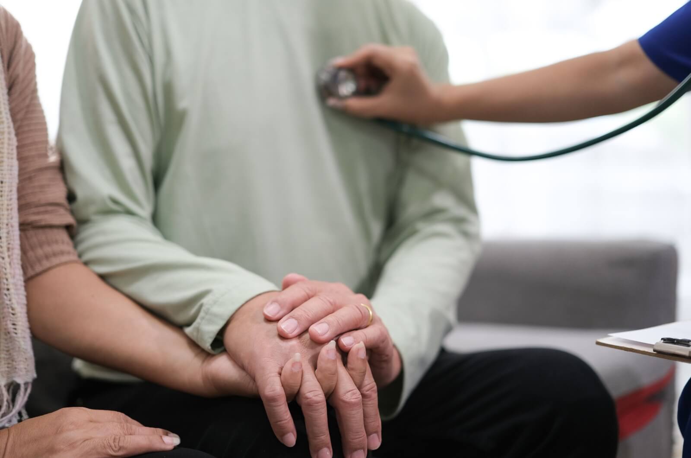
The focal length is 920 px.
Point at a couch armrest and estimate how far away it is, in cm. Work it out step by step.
Position in the image: (573, 284)
Opposite edges: (467, 286), (674, 282)
Apparent span = sqrt((674 - 467)^2 + (286 - 282)^2) = 207 px
Real span ≈ 39.3 cm
Depth = focal length * real span / apparent span = 920 * 39.3 / 207 = 174.7 cm
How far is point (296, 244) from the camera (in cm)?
123.0
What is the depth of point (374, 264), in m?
1.33
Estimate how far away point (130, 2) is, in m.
1.13
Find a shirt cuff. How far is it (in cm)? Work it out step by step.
Position in the image: (224, 311)
Opposite edges: (194, 340), (261, 277)
Apparent span = sqrt((261 - 194)^2 + (340 - 277)^2) = 92 px
Real span ≈ 10.2 cm
Depth = focal length * real span / apparent span = 920 * 10.2 / 92 = 102.0 cm
